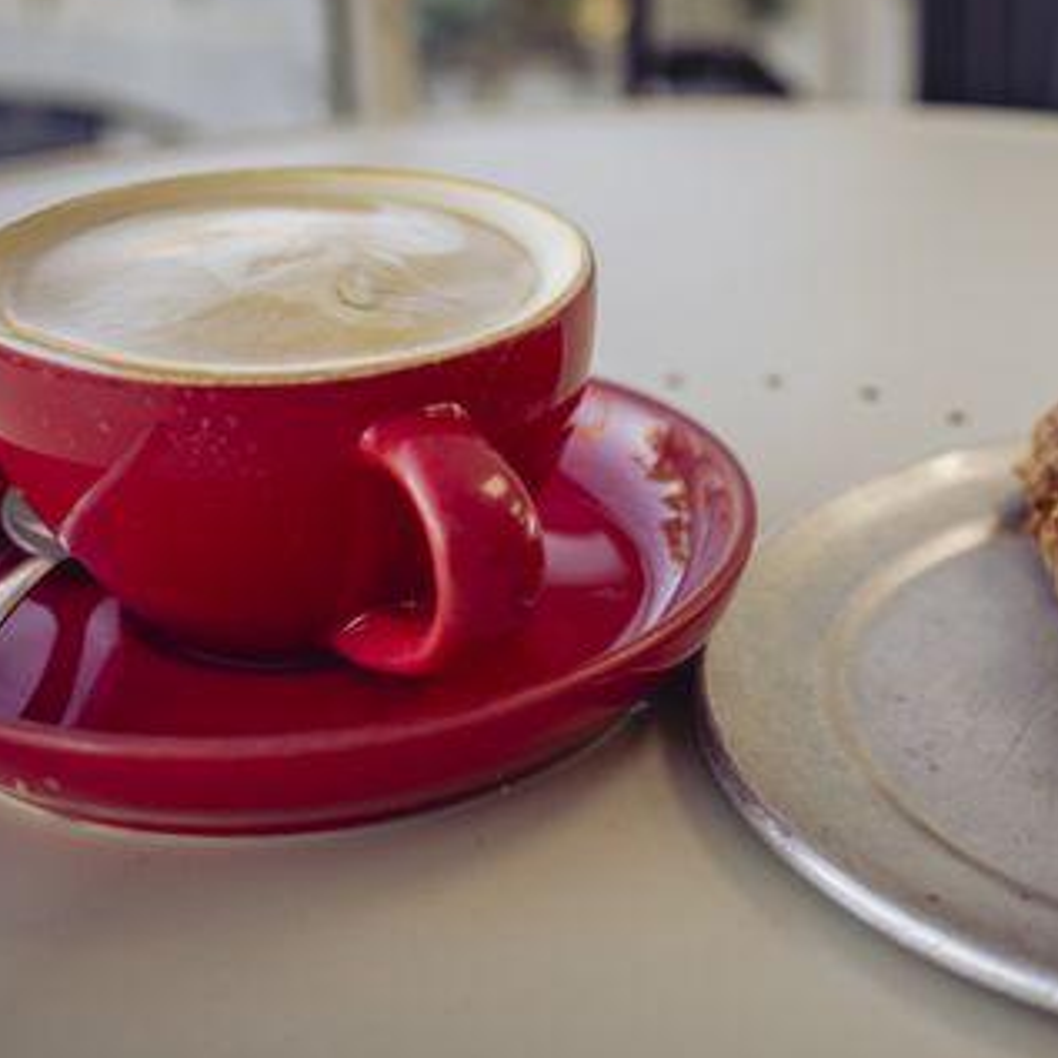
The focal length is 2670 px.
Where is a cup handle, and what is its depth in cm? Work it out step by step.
Location: (455, 545)
Endpoints: (435, 669), (462, 412)
Apparent span = sqrt((462 - 435)^2 + (669 - 412)^2) = 258 px
Real span ≈ 3.7 cm
Depth = focal length * real span / apparent span = 2670 * 3.7 / 258 = 38.3 cm
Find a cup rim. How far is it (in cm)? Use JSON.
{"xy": [438, 185], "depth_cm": 46.3}
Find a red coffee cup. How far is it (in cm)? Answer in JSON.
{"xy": [298, 445], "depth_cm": 38.6}
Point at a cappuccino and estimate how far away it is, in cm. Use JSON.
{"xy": [265, 275], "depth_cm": 41.5}
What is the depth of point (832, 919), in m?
0.381
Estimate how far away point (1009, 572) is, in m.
0.463
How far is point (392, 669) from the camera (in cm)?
39.9
